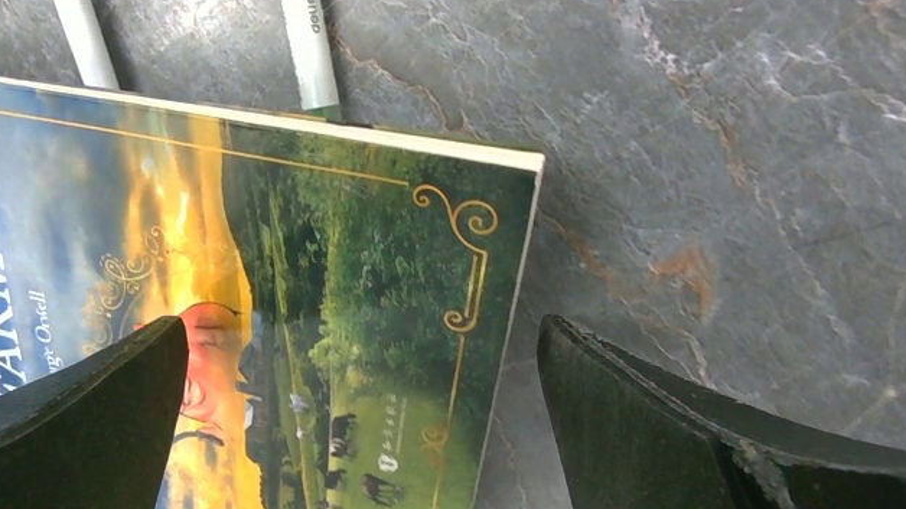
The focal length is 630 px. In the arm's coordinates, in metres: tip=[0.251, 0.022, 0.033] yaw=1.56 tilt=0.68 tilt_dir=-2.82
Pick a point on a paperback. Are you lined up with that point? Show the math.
Paperback: pixel (338, 271)
Spot straight below the gripper: (361, 328)
Gap right in the image ≈ -0.002 m
Gap up in the image ≈ 0.017 m
Image right, in the arm's axes = (cos(yaw), sin(yaw)) = (cos(1.56), sin(1.56)) = (0.011, 1.000)
Image up, in the arm's axes = (-sin(yaw), cos(yaw)) = (-1.000, 0.011)
Move = gap right × image right + gap up × image up = -0.002 × (0.011, 1.000) + 0.017 × (-1.000, 0.011) = (-0.017, -0.002) m
Target = tip + move = (0.251, 0.022) + (-0.017, -0.002) = (0.234, 0.020) m
Distance to move = √((-0.017)² + (-0.002)²) = 0.017 m
Lined up (within 0.02 m)? 0.017 < 0.02, so yes
